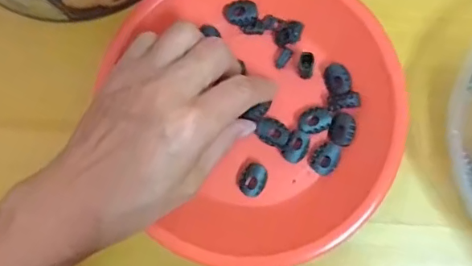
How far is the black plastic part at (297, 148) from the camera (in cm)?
32.5
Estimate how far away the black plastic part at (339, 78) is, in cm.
33.3
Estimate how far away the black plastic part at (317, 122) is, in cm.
32.8
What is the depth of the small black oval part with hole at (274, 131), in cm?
32.9
